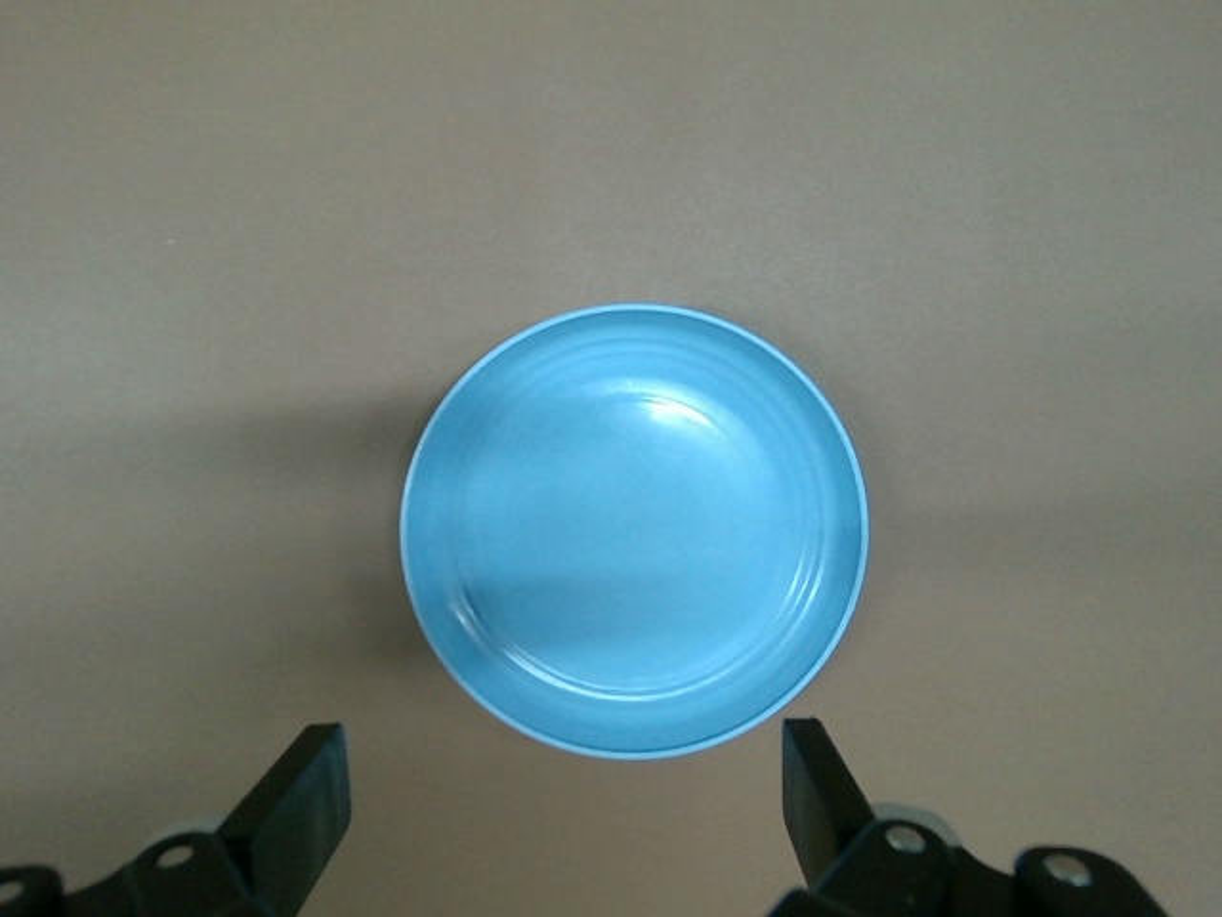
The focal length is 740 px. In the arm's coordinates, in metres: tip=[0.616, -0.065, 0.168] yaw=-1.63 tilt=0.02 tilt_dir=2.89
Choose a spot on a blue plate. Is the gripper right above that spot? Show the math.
Blue plate: at (634, 530)
Spot straight below the gripper: (588, 543)
Offset right in the image ≈ 0.021 m
Offset up in the image ≈ 0.006 m
Image right, in the arm's axes = (cos(yaw), sin(yaw)) = (cos(-1.63), sin(-1.63)) = (-0.059, -0.998)
Image up, in the arm's axes = (-sin(yaw), cos(yaw)) = (0.998, -0.059)
Move = offset right × image right + offset up × image up = 0.021 × (-0.059, -0.998) + 0.006 × (0.998, -0.059) = (0.005, -0.021) m
New position = tip + move = (0.616, -0.065) + (0.005, -0.021) = (0.621, -0.086) m
Length of the move = √(0.005² + (-0.021)²) = 0.022 m
Lined up (within 0.02 m)? 0.022 ≥ 0.02, so no
